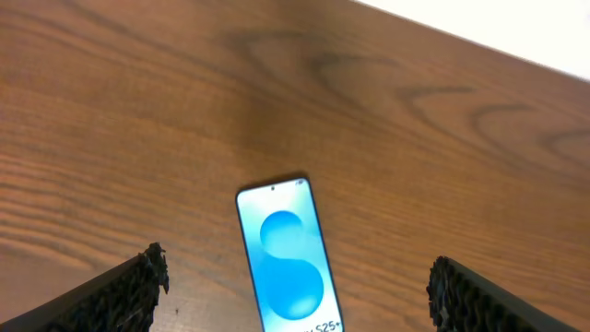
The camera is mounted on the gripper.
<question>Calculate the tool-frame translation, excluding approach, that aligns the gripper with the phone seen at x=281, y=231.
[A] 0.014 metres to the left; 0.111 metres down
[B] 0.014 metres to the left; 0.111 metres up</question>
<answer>A</answer>
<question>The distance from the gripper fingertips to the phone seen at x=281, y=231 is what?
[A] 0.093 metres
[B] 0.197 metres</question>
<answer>B</answer>
